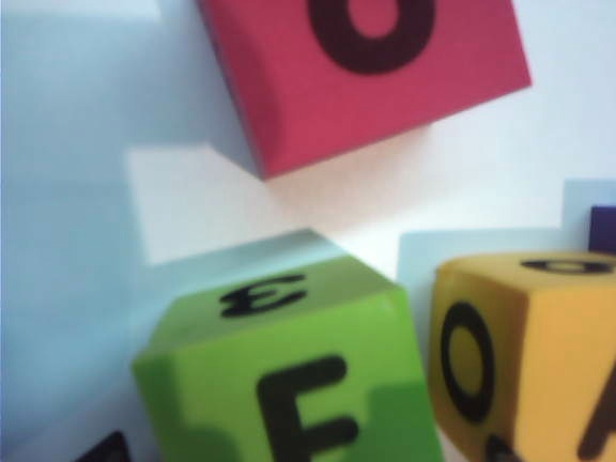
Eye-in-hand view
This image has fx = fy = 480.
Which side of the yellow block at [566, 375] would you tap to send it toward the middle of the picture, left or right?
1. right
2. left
1.

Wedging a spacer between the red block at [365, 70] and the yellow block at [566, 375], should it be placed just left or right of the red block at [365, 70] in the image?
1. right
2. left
1.

